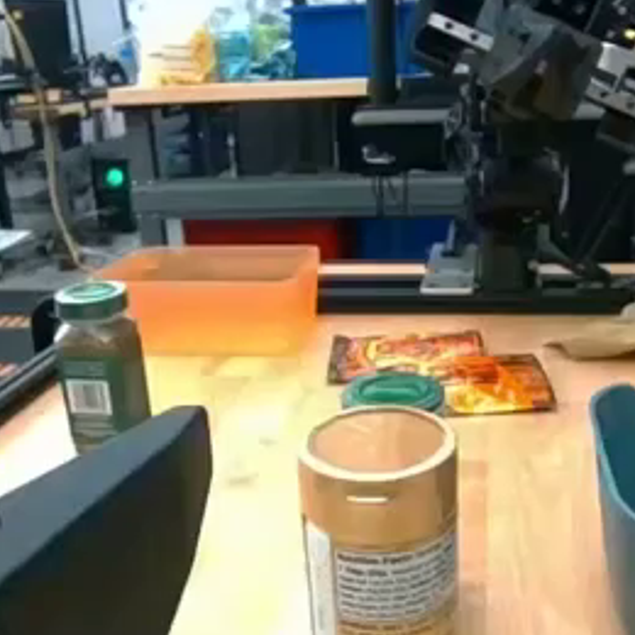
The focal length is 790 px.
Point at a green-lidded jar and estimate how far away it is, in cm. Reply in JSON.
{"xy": [101, 370], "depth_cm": 49.8}
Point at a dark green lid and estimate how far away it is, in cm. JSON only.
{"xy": [91, 299], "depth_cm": 49.0}
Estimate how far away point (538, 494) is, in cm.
45.1
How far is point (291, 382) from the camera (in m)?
0.622
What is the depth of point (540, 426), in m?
0.530
